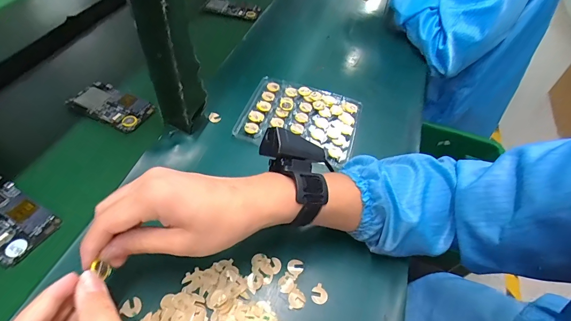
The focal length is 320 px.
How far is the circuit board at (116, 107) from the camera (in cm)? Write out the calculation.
Edge pixels: (65, 102), (155, 110)
Real size ≈ 13.9 cm
Apparent size = √((155 - 65)² + (110 - 102)²) = 90 px
Depth = focal length · real size / apparent size = 320 · 13.9 / 90 = 49.4 cm
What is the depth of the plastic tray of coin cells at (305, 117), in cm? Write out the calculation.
Edge pixels: (245, 106), (354, 139)
Real size ≈ 17.5 cm
Apparent size = √((354 - 245)² + (139 - 106)²) = 114 px
Depth = focal length · real size / apparent size = 320 · 17.5 / 114 = 49.1 cm
